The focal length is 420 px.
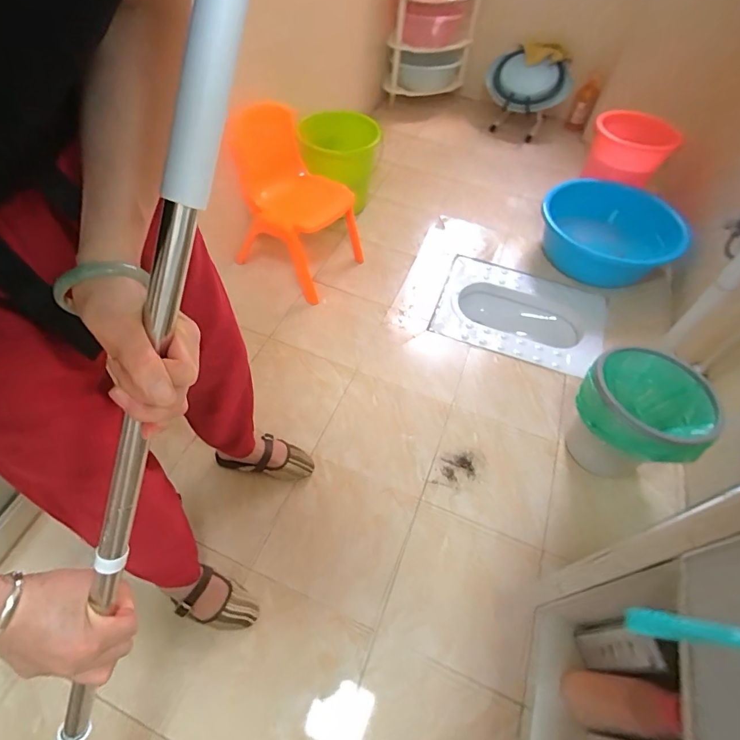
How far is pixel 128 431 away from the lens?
12.19 inches

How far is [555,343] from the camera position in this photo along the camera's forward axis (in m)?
1.522

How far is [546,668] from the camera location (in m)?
0.558

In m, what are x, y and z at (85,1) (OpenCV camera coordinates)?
(-0.215, -0.279, 0.306)

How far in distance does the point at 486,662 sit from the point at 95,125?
102.5cm

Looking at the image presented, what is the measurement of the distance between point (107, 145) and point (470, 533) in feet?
3.292

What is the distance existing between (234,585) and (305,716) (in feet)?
0.894

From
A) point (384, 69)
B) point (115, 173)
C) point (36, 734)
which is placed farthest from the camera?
point (384, 69)

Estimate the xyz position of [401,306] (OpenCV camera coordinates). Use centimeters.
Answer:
(11.2, -22.7, 148.1)

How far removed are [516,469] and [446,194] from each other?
142.4 centimetres

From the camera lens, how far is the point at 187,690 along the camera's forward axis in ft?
2.584

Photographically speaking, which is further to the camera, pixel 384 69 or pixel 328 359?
pixel 384 69

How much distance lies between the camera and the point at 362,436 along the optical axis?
1132 millimetres

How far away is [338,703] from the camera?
79.7 cm

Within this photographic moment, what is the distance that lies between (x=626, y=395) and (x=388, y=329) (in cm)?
70.0

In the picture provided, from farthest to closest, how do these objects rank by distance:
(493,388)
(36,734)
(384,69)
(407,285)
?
1. (384,69)
2. (407,285)
3. (493,388)
4. (36,734)

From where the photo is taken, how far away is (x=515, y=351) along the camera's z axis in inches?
54.11

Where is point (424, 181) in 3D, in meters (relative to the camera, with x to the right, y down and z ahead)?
(0.267, -0.933, 2.060)

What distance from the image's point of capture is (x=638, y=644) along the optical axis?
18.81 inches

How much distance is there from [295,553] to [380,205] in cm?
157.0

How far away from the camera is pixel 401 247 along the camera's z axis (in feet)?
5.635

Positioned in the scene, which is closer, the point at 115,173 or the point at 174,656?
the point at 115,173
